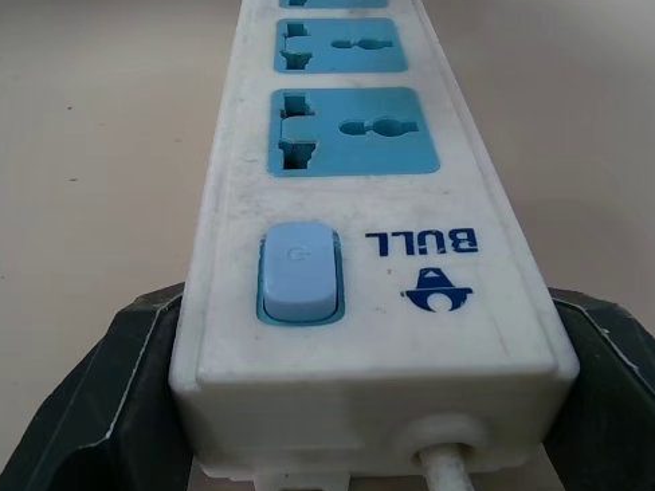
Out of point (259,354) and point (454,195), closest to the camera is point (259,354).
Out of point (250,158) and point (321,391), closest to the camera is point (321,391).
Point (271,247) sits 7.6 centimetres from the camera.
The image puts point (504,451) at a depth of 7.7 centimetres.
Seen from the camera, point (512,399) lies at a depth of 7.0 centimetres.
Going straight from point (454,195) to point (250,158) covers 3.6 centimetres.
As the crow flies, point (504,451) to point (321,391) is 3.0 centimetres.
